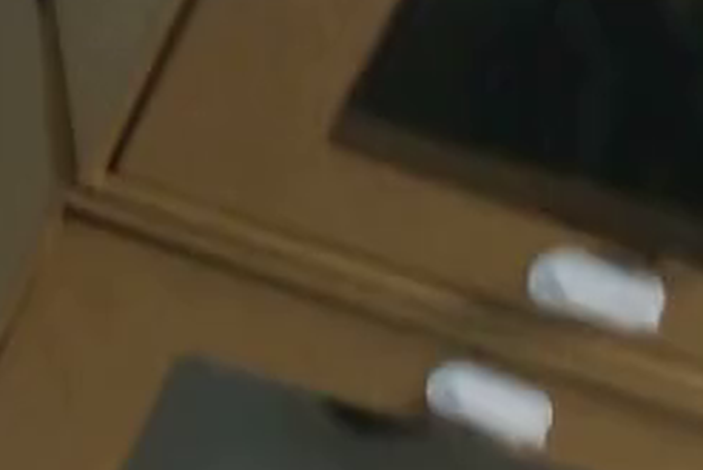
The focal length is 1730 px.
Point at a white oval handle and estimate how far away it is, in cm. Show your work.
Location: (576, 286)
Endpoints: (531, 271), (665, 308)
Apparent size = √((665 − 531)² + (308 − 271)²) = 139 px
Actual size ≈ 3.9 cm
Distance = focal length × actual size / apparent size = 1730 × 3.9 / 139 = 48.5 cm
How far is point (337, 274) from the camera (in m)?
0.46
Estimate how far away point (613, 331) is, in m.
0.48
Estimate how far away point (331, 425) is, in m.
0.50
